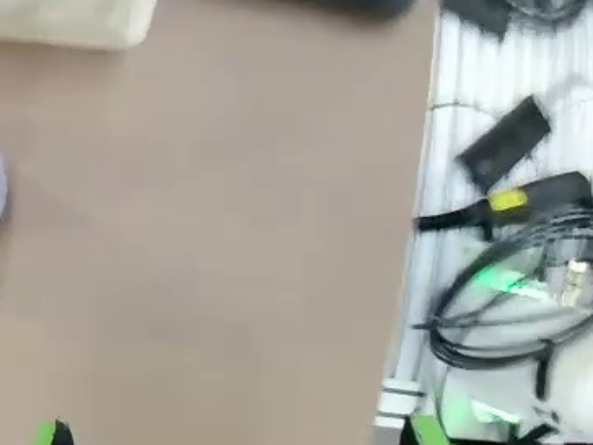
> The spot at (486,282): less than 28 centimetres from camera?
no
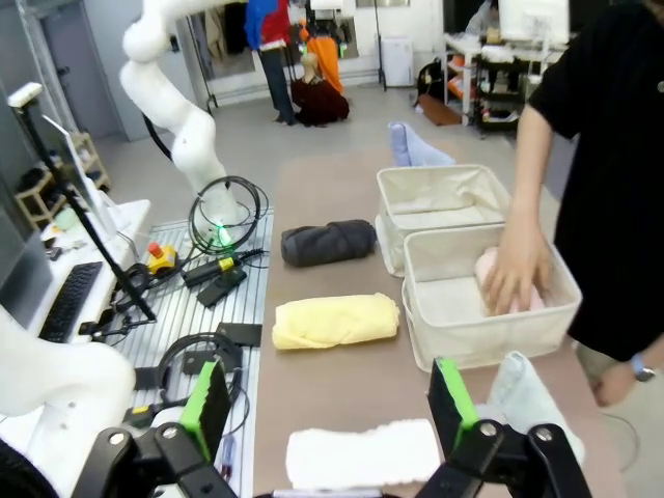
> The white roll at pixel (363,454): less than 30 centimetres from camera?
no
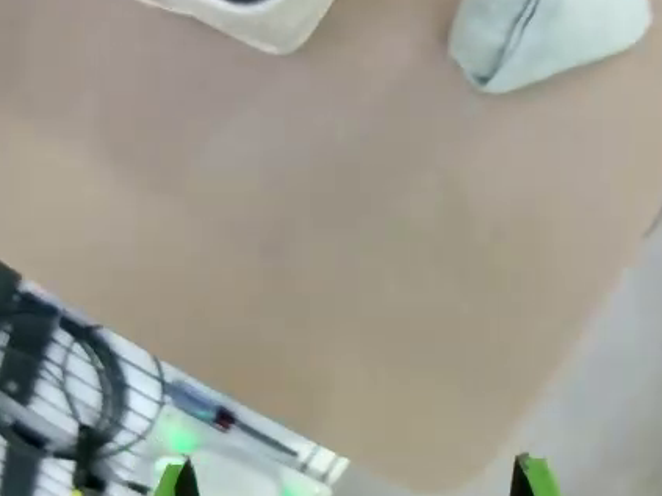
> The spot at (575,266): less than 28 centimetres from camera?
no
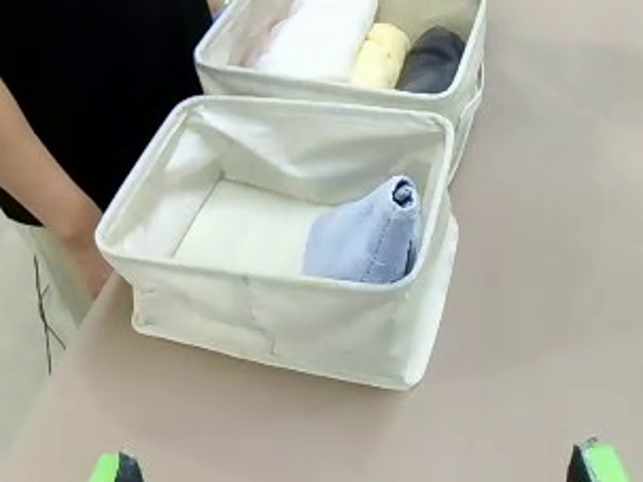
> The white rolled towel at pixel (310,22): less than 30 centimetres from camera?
no
